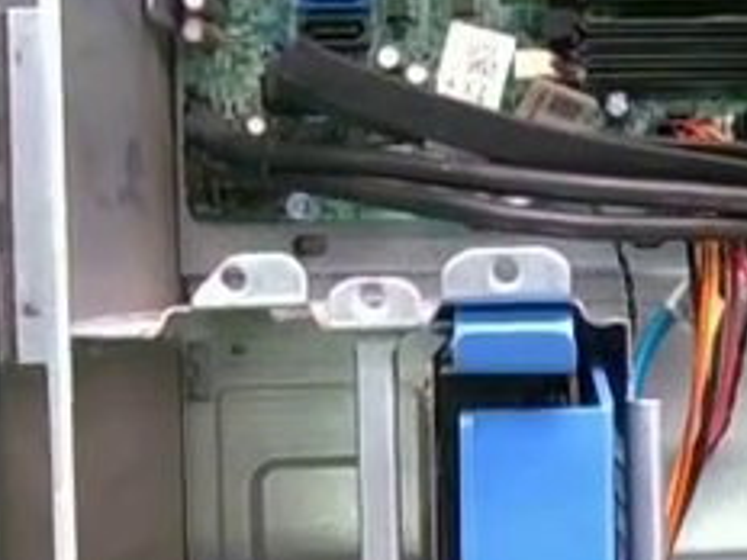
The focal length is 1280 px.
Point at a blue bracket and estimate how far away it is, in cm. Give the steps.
Pixel: (542, 474)
Edge pixels: (460, 458), (617, 450)
Apparent size = sqrt((617 - 460)^2 + (458 - 450)^2) = 157 px
Physical size: about 2.1 cm
Depth = focal length * physical size / apparent size = 1280 * 2.1 / 157 = 17.1 cm
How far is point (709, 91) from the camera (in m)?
0.308
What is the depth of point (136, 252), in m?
0.269
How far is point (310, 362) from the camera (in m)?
0.323
